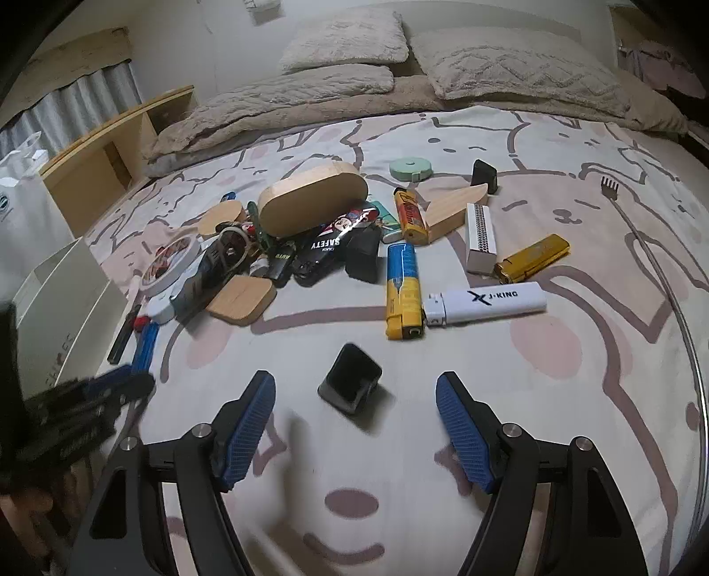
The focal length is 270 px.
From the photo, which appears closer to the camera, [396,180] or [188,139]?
[396,180]

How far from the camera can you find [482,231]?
6.72 inches

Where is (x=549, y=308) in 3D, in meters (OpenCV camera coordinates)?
(0.119, 0.002, 0.139)

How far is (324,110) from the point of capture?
0.556 m

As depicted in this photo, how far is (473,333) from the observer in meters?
0.142

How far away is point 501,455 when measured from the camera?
6.4 centimetres

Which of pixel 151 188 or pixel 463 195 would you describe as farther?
pixel 151 188

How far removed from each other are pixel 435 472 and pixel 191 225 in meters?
0.427

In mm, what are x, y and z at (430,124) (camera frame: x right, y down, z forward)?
(131, -320, 396)

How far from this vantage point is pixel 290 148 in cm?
46.3

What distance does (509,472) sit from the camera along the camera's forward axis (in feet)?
0.180

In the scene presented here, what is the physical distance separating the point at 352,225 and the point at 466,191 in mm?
115

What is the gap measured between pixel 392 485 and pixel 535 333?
11.1cm

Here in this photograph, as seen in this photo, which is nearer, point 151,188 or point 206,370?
point 206,370

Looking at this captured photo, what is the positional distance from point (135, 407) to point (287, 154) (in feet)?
1.519

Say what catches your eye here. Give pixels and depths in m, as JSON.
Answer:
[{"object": "small black block", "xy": [350, 379], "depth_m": 0.121}, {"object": "white lighter", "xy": [485, 304], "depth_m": 0.144}]

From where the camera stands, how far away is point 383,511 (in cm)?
9.3

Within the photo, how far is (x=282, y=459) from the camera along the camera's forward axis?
118 mm
